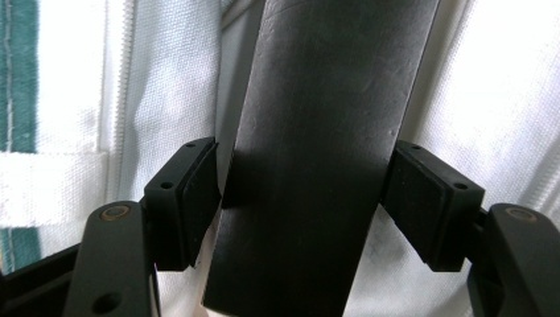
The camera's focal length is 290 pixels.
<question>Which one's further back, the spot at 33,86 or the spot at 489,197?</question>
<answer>Checking the spot at 33,86 against the spot at 489,197, the farther from the camera turns out to be the spot at 489,197.</answer>
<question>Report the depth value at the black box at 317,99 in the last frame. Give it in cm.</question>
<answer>The camera is separated from the black box at 317,99 in the last frame by 8.7 cm.</answer>
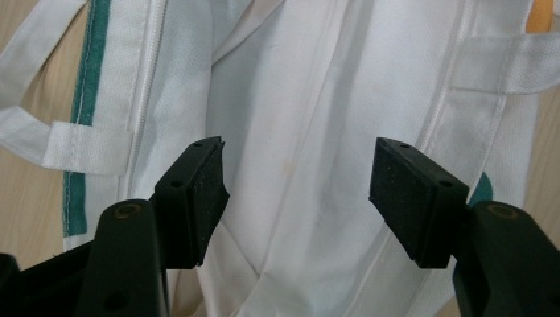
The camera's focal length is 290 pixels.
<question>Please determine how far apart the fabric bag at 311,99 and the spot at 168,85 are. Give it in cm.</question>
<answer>The fabric bag at 311,99 and the spot at 168,85 sit about 9.1 cm from each other.</answer>
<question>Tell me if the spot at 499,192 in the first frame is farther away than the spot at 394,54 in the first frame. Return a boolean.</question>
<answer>True</answer>
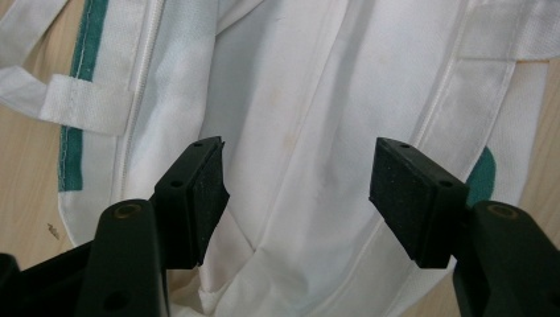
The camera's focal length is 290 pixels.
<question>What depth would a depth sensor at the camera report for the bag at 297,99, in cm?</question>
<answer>Seen from the camera, the bag at 297,99 lies at a depth of 19.5 cm.</answer>
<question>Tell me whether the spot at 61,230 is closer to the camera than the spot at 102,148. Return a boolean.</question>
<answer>False</answer>
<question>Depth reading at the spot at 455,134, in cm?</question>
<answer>The distance between the lens and the spot at 455,134 is 13.3 cm.</answer>
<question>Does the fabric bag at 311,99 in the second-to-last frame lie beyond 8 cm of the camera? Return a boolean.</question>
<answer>True</answer>
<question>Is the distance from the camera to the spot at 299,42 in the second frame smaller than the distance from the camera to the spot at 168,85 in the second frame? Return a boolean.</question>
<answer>False</answer>
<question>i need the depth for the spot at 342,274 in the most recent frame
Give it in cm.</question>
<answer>From the look of it, the spot at 342,274 in the most recent frame is 16.7 cm from the camera.</answer>
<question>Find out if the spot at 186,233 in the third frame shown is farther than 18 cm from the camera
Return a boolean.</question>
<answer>False</answer>
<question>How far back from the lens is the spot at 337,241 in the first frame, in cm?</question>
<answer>The spot at 337,241 in the first frame has a depth from the camera of 9.3 cm.</answer>
